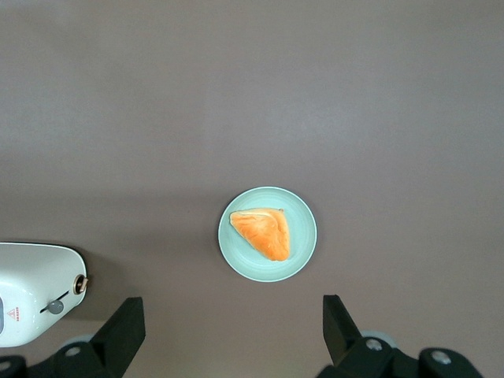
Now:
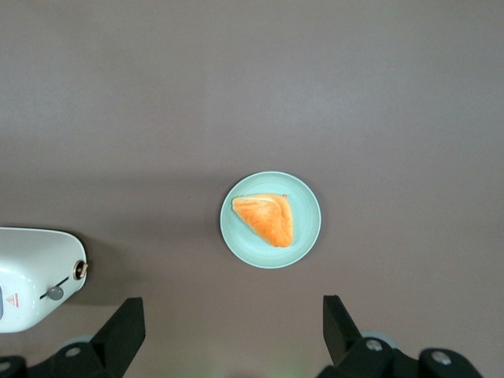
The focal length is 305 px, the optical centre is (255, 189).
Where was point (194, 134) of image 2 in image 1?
[193, 151]
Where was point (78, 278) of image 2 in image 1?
[78, 292]
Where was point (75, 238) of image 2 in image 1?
[76, 252]
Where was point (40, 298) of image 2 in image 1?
[40, 312]
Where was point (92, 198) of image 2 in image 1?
[93, 214]
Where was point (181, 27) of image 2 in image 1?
[181, 50]
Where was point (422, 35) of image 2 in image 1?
[409, 57]
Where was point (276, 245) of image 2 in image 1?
[273, 259]
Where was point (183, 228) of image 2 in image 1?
[182, 243]
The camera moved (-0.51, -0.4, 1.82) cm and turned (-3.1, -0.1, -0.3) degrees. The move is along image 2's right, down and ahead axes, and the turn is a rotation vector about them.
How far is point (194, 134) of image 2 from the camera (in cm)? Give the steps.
Match in image 1: (193, 151)
Lens distortion: small
Corrected for the turn = (193, 151) rotated by (3.1, 0.1, 0.3) degrees = (193, 134)
Disparity in x = 193 - 194 = -1 px, too small to triangulate
Depth ≈ 59.4 cm
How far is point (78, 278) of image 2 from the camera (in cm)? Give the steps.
Match in image 1: (78, 292)
Lens distortion: small
Corrected for the turn = (78, 292) rotated by (3.1, 0.1, 0.3) degrees = (81, 273)
Disparity in y = 273 - 278 = -5 px, too small to triangulate
Depth ≈ 59.0 cm
